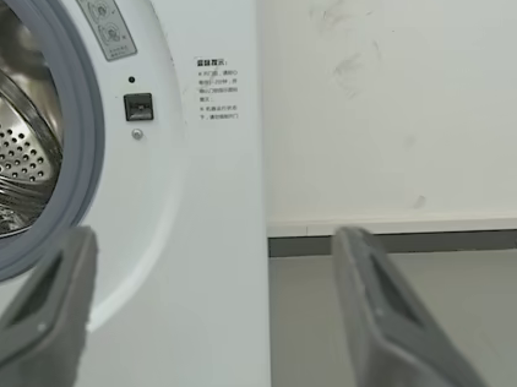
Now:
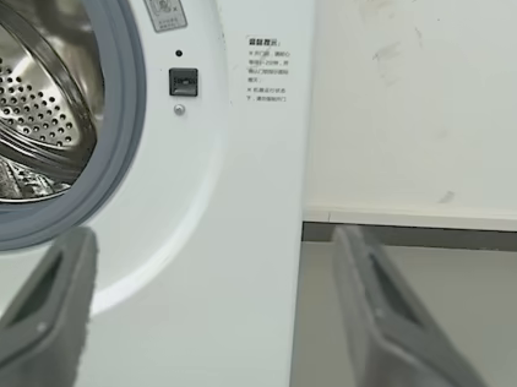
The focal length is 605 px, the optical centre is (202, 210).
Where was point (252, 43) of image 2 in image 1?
[201, 64]
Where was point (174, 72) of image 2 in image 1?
[129, 98]
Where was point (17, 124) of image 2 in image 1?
out of view
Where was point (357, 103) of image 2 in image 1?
[322, 117]
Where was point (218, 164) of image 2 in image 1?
[180, 184]
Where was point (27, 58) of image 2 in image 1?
out of view
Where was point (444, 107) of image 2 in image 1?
[407, 114]
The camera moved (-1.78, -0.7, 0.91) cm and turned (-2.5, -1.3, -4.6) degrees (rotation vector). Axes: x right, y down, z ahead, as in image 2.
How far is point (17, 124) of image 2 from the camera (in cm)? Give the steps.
In image 1: out of view, so can't triangulate
Depth ~ 92.5 cm
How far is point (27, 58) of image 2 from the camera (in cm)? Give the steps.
In image 1: out of view, so can't triangulate
Depth ~ 87.8 cm
